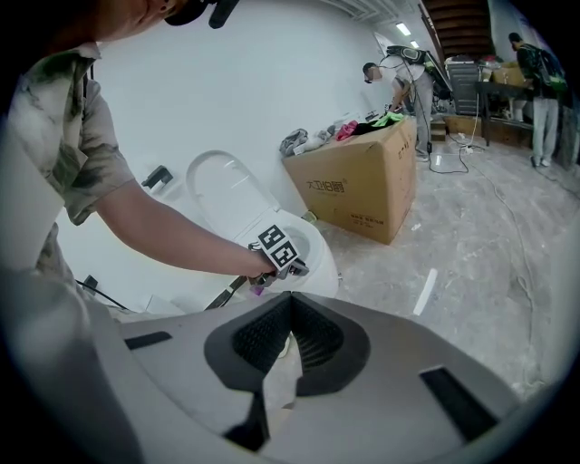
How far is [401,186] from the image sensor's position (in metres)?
0.636

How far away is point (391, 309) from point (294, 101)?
5.598 feet

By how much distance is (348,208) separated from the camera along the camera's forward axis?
88.8 centimetres

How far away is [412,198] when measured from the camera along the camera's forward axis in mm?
884

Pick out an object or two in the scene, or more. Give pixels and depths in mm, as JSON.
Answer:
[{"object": "lid", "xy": [222, 186], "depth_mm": 739}]

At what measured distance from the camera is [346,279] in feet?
2.646

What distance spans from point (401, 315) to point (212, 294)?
1.434 metres

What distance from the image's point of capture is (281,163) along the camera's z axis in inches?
44.45

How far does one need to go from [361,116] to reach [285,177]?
5.112 ft

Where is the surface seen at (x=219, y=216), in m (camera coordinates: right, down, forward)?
(-0.420, -0.054, 0.743)

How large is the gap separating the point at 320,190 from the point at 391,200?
500 millimetres

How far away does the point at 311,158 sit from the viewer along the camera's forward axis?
0.815 m

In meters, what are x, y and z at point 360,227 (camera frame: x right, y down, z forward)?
(0.496, 0.012, 0.927)

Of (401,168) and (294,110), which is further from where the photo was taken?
(294,110)

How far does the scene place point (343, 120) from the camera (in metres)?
1.109

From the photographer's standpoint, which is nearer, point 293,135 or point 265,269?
point 265,269

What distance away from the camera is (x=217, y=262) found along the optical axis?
26.5 cm

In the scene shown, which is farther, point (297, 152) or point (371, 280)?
point (297, 152)
